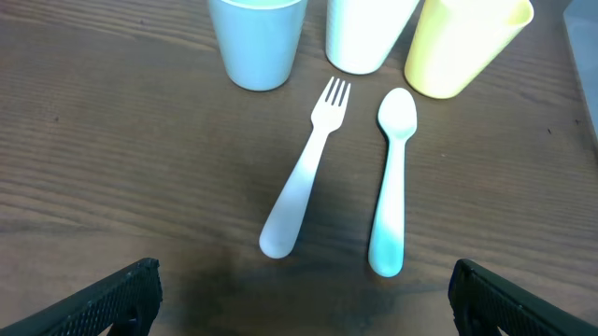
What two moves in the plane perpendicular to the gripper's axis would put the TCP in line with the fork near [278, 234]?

Left by 1.3 centimeters, down by 5.0 centimeters.

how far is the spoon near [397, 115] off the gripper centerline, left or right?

Right by 8.1 centimeters.

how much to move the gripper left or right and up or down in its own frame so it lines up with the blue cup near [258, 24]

Left by 2.7 centimeters, up by 7.0 centimeters.

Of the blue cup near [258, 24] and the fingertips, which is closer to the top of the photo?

The blue cup near [258, 24].

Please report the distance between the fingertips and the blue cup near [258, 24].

16.5 centimeters.

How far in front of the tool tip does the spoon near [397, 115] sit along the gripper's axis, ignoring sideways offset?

17.6 centimeters.

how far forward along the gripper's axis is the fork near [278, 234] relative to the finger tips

8.4 centimeters.

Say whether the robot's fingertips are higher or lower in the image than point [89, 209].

Lower.

